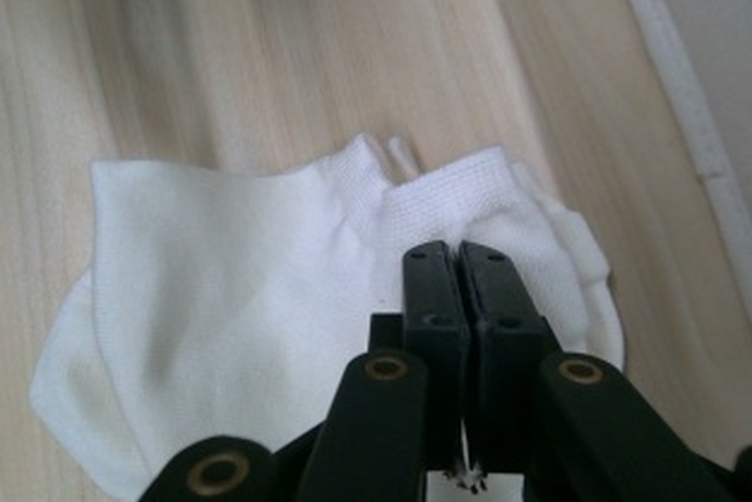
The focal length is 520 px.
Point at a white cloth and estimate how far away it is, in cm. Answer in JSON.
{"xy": [207, 335], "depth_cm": 10.7}
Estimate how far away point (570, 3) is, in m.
0.156
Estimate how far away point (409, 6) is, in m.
0.159
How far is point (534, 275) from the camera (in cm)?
9.6
